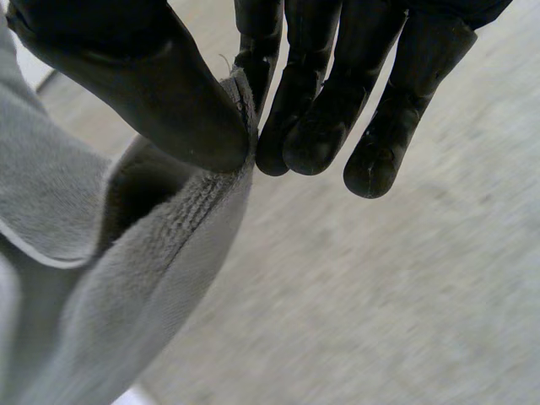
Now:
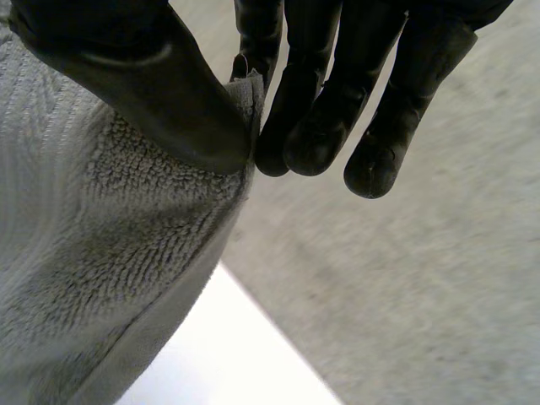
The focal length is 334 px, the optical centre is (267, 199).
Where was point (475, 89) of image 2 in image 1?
[459, 195]
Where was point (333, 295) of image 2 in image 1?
out of view
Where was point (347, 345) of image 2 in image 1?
out of view
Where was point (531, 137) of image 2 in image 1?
[533, 241]
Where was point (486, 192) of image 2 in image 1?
[507, 309]
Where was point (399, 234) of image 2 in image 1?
[417, 376]
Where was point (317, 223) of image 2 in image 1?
[310, 370]
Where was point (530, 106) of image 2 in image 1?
[520, 208]
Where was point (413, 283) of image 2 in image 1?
out of view
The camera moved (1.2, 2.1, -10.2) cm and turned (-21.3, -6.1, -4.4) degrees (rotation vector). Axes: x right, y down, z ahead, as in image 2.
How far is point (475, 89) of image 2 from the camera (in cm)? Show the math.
In image 1: (459, 195)
Lens distortion: small
With the camera's turn undone = (459, 195) rotated by (21.3, 6.1, 4.4) degrees = (531, 78)
Disparity in x = 531 - 475 = 56 px
Pixels from centre = 531 - 267 = 264 px
Depth = (focal length * move right - pixels from centre * move ahead) / disparity = (334 * 1.2 - 264 * (-10.2)) / 56 = (400.8 - (-2692.8)) / 56 = 3093.6 / 56 = 55.2 cm
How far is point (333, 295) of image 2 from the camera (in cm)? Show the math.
In image 1: out of view, so can't triangulate
Estimated depth: about 65.8 cm
